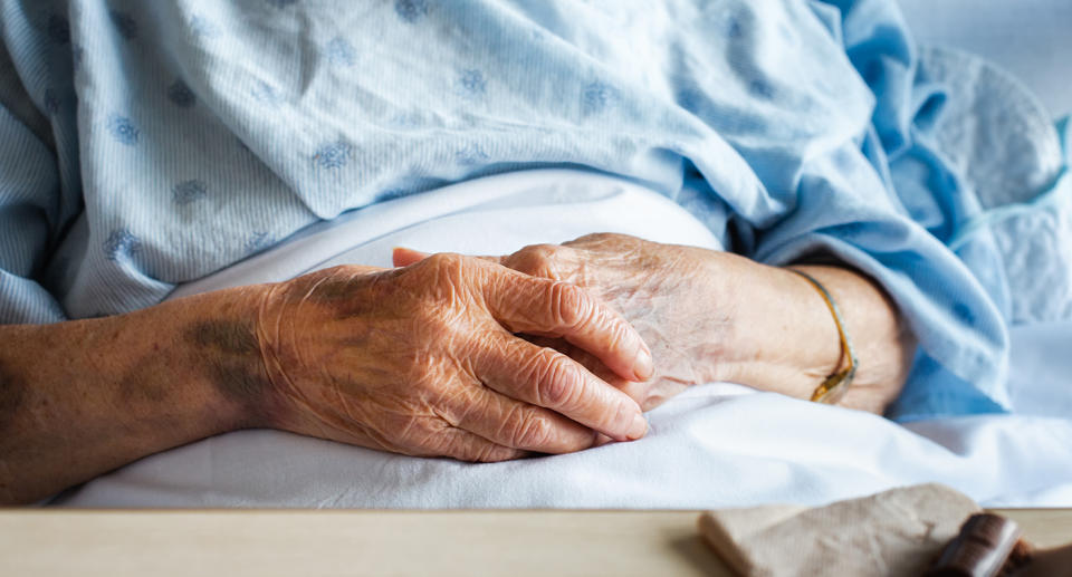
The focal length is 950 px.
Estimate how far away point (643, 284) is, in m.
0.352
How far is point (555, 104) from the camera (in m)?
0.394
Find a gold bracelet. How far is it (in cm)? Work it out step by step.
Position in the image: (846, 350)
Edges: (819, 281), (840, 400)
Size in the image = sqrt((840 - 819)^2 + (400 - 281)^2) = 121 px
Physical size: about 5.3 cm
Distance from the camera = focal length * physical size / size in the image = 950 * 5.3 / 121 = 41.6 cm
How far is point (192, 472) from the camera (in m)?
0.326
